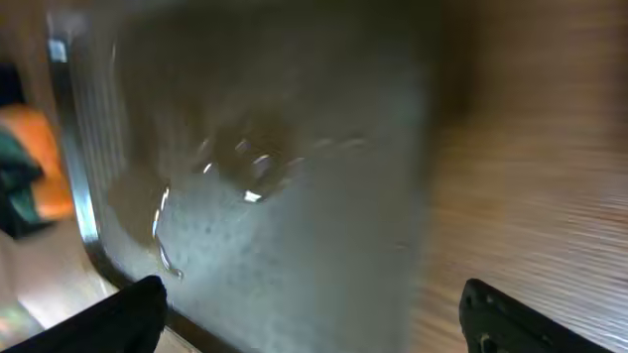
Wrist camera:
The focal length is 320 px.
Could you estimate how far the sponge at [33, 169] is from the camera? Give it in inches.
I'd say 17.1 inches.
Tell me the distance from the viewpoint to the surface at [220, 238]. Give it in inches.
Roughly 10.2 inches.
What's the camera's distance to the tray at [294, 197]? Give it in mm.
It's roughly 207 millimetres from the lens.
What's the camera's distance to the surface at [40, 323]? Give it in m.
Maybe 0.661 metres.
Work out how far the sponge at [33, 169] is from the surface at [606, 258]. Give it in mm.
588 millimetres
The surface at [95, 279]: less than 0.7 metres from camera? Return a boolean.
true
